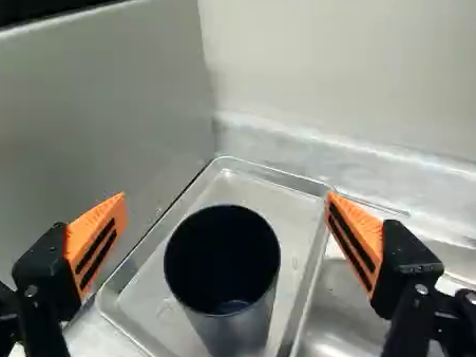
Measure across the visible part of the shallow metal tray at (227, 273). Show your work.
Actual size ~ 23.8 cm
Edge pixels: (138, 245), (310, 300)
Apparent size = sqrt((310 - 138)**2 + (300 - 245)**2) = 181 px
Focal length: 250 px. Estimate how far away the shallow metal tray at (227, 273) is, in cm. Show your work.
Distance = focal length * actual size / apparent size = 250 * 23.8 / 181 = 32.9 cm
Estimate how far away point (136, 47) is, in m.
0.279
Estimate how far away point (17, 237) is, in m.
0.216
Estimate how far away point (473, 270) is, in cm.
31.5
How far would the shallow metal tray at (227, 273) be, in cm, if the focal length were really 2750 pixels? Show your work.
Distance = focal length * actual size / apparent size = 2750 * 23.8 / 181 = 361.6 cm
